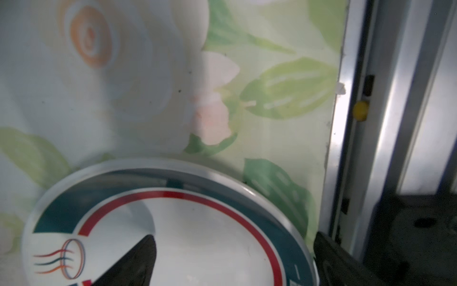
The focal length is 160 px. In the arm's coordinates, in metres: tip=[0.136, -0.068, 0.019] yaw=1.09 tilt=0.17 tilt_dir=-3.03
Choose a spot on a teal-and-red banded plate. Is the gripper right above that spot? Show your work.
Teal-and-red banded plate: at (227, 239)
Spot straight below the gripper: (231, 230)
Error right in the picture: about -0.003 m
Error up in the picture: about -0.009 m
Picture right, in the arm's axes = (cos(yaw), sin(yaw)) = (cos(1.09), sin(1.09)) = (0.462, 0.887)
Picture up, in the arm's axes = (-sin(yaw), cos(yaw)) = (-0.887, 0.462)
Move = error right * picture right + error up * picture up = -0.003 * (0.462, 0.887) + (-0.009) * (-0.887, 0.462) = (0.007, -0.007) m
Target = tip + move = (0.136, -0.068) + (0.007, -0.007) = (0.143, -0.075) m
Length of the move = sqrt(0.007^2 + (-0.007)^2) = 0.010 m
Lined up (within 0.02 m)? 0.010 < 0.02, so yes
